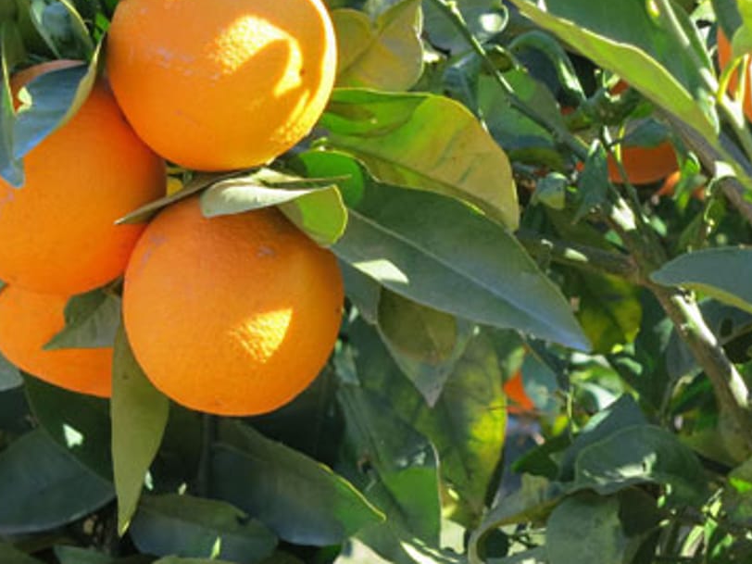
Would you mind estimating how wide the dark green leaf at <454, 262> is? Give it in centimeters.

3.6

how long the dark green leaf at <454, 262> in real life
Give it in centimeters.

9.1

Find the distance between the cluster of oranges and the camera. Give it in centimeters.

86.9

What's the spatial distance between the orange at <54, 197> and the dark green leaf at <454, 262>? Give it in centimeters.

13.7

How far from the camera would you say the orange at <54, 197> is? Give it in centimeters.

85.9

